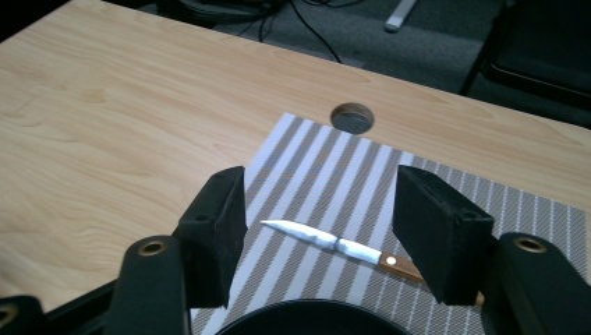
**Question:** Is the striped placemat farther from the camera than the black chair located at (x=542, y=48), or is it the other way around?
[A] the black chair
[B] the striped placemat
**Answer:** [A]

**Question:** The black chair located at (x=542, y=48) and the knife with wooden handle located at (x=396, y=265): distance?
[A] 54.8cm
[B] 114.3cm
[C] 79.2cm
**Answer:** [C]

